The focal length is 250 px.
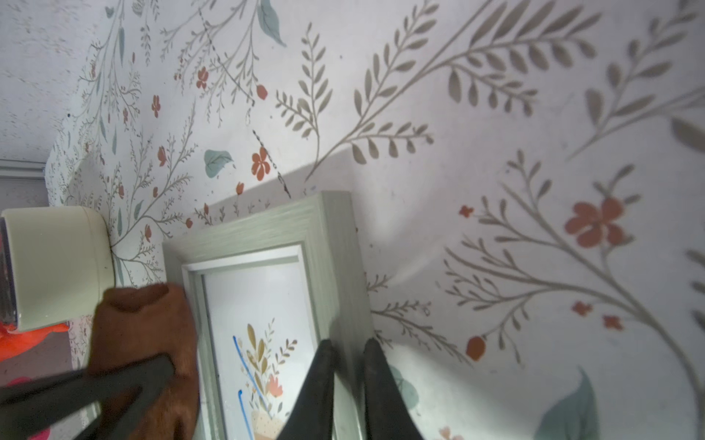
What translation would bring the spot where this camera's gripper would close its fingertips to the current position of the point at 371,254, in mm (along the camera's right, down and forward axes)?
(9, -35, 12)

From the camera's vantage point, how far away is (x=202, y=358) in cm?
16.5

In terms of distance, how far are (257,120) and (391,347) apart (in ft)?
0.428

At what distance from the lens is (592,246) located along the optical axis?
0.069m

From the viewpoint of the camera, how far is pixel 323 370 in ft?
0.250

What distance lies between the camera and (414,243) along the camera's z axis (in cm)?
9.7

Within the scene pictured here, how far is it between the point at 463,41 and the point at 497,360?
102 mm

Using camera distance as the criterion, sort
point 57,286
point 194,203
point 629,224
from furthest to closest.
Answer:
point 57,286, point 194,203, point 629,224

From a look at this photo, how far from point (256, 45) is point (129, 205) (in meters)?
0.228

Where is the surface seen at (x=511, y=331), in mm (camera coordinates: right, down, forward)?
(53, 36, 81)

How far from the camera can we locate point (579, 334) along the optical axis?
72 millimetres

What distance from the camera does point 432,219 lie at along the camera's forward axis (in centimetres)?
9.2

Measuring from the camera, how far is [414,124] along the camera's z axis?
9.4cm

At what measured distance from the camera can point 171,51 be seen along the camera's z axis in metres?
0.190

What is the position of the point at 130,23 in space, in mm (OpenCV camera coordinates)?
(-202, -166, 227)

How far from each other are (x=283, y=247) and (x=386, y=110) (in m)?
0.072

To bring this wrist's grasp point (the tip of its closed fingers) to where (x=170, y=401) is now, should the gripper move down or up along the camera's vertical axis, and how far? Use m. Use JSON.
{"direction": "down", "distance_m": 0.052}

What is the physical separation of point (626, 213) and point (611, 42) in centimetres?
4.2

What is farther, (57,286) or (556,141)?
(57,286)

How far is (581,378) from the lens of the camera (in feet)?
0.237

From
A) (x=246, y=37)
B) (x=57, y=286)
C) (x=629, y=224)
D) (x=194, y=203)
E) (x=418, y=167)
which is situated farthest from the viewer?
(x=57, y=286)

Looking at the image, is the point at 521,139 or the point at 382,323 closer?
the point at 521,139

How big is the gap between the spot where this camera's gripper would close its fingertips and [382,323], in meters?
0.019

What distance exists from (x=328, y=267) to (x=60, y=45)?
49.2cm

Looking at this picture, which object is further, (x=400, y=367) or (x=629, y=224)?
(x=400, y=367)

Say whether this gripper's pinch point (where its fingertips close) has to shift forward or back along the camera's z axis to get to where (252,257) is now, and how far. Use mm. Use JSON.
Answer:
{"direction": "forward", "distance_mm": 33}

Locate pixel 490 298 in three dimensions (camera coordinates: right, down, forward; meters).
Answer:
(0.048, 0.026, 0.084)
